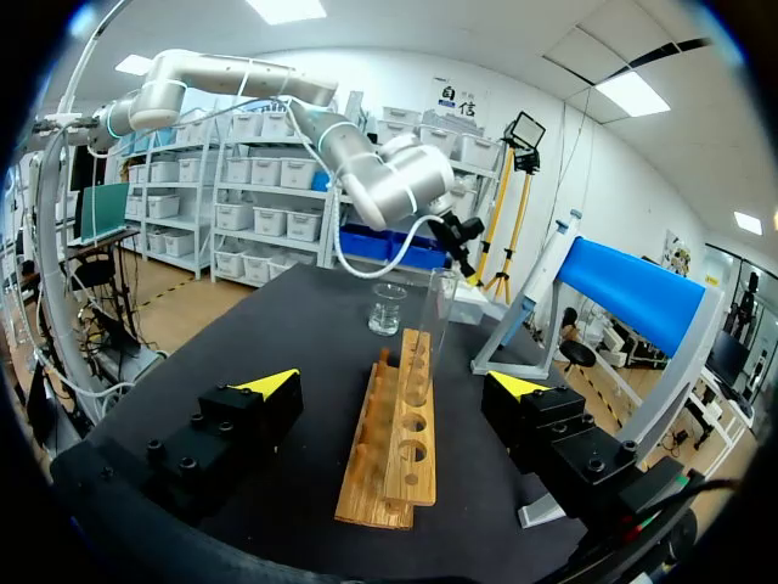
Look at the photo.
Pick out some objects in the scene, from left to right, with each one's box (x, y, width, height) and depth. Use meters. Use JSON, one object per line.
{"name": "white metal shelf", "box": [213, 229, 107, 23], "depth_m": 1.966}
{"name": "white plastic storage bin", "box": [215, 203, 38, 28], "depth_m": 1.855}
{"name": "white plastic storage bin", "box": [226, 158, 26, 26], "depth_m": 1.794}
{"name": "white plastic storage bin", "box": [231, 112, 33, 29], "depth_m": 1.631}
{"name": "white plastic storage bin", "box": [250, 158, 31, 28], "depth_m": 1.774}
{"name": "white plastic storage bin", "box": [254, 207, 33, 29], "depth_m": 1.924}
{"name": "white plastic storage bin", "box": [261, 112, 31, 27], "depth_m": 1.664}
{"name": "white plastic storage bin", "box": [280, 158, 37, 32], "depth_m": 1.726}
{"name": "white plastic storage bin", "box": [287, 210, 35, 32], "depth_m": 1.953}
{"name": "blue plastic bin", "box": [340, 224, 51, 36], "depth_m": 1.854}
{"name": "clear glass beaker", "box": [368, 282, 39, 55], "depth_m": 0.465}
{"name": "white plastic storage bin", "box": [378, 120, 37, 25], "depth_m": 1.708}
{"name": "white plastic storage bin", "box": [383, 107, 39, 18], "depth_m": 1.676}
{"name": "blue plastic bin", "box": [389, 232, 58, 38], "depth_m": 1.835}
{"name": "white plastic storage bin", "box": [419, 125, 38, 32], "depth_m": 1.662}
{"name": "white plastic storage bin", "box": [457, 134, 43, 36], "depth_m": 1.637}

